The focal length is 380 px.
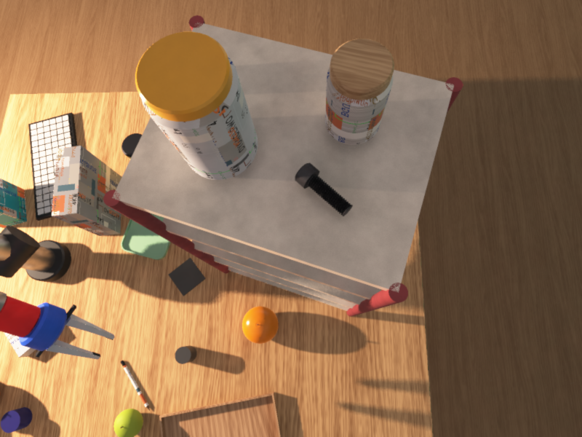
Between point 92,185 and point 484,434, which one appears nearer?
point 92,185

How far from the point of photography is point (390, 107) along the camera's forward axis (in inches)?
17.41

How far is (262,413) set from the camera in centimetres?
88.1

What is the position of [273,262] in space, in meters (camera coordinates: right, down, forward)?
(-0.025, 0.062, 0.542)

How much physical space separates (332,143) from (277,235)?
12.2 cm

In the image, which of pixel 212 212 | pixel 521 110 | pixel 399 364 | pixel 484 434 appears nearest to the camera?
pixel 212 212

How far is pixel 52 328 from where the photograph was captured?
67.6 cm

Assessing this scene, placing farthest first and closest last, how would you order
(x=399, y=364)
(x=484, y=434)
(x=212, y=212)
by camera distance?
(x=484, y=434) > (x=399, y=364) > (x=212, y=212)

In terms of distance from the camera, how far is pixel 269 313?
88.2 centimetres

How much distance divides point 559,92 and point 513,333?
3.952 ft

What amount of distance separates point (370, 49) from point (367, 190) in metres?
0.141

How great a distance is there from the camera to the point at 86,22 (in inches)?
87.16

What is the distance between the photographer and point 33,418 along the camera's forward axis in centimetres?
91.3

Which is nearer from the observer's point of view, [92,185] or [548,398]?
[92,185]

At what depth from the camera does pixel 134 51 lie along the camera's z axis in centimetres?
213.7

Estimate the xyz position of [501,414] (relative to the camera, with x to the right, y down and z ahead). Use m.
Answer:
(0.844, 0.782, 1.541)

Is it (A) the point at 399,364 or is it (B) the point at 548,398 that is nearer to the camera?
(A) the point at 399,364

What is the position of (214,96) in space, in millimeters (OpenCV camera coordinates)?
(-60, -95, 301)

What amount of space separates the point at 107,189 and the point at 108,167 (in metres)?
0.060

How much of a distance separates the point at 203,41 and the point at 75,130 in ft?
3.209

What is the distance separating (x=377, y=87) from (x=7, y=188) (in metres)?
1.064

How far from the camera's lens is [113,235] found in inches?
40.33

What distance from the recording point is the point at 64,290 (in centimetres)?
99.2
